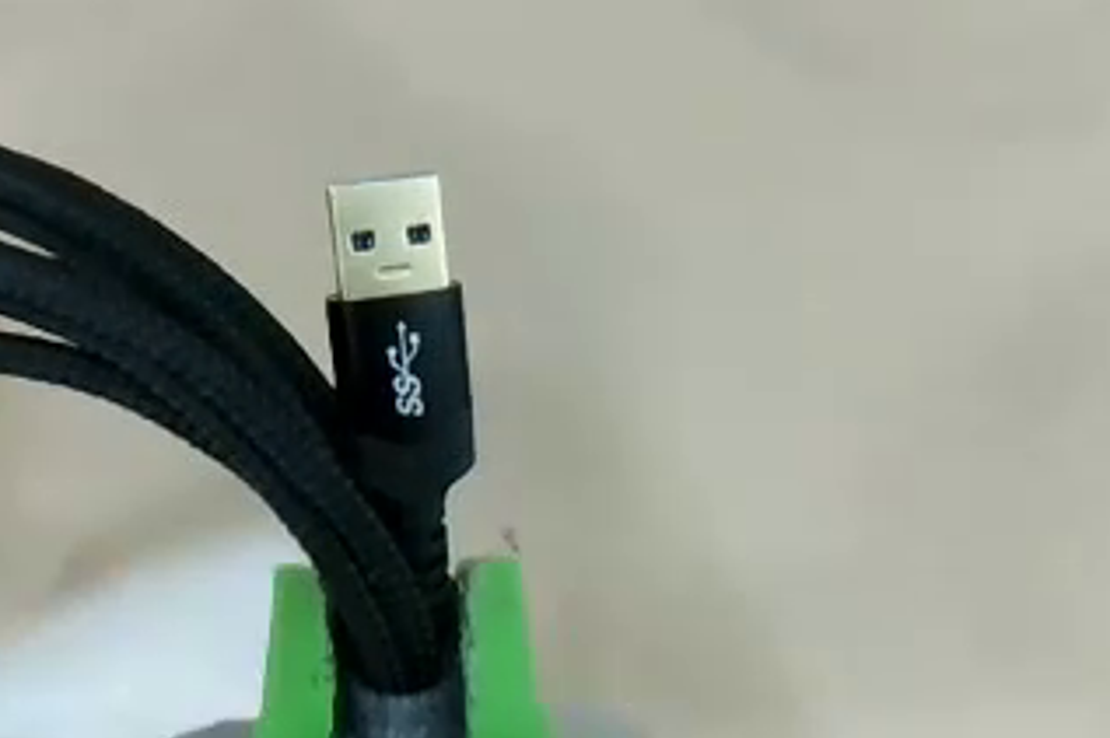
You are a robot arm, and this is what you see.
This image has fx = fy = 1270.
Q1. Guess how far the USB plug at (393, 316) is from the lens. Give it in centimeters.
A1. 13.3 cm

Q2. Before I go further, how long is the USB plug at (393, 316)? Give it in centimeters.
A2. 4.4 cm

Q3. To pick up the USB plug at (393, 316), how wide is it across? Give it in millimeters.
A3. 14 mm

